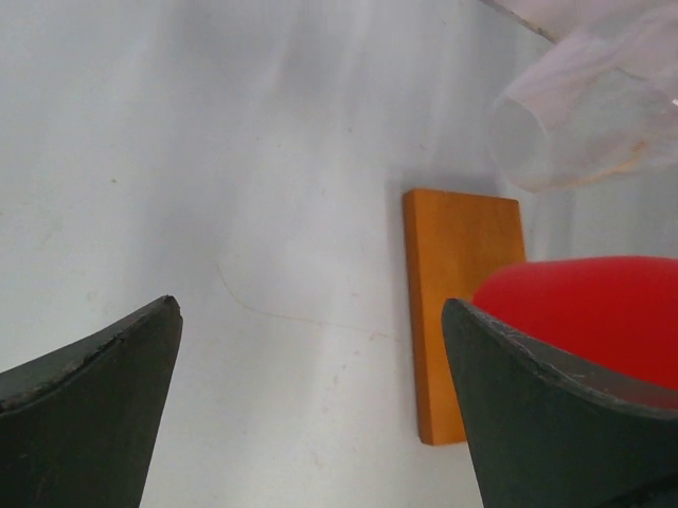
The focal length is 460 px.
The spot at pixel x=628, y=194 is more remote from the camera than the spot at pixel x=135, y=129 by twenty-two centimetres.
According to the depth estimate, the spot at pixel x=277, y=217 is thirty-six centimetres from the camera.
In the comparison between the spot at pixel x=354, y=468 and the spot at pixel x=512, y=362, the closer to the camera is the spot at pixel x=512, y=362.
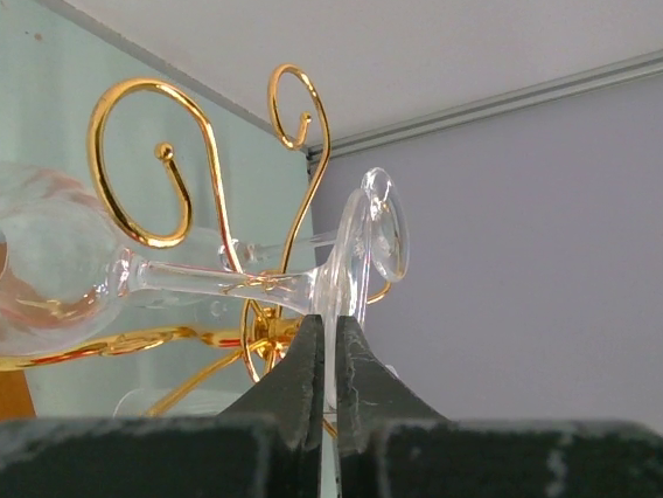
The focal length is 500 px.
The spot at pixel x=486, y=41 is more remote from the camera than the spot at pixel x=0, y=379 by thirty-two centimetres.
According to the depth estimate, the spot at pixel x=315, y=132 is ninety-nine centimetres from the camera.
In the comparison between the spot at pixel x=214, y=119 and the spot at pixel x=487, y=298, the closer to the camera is the spot at pixel x=214, y=119.
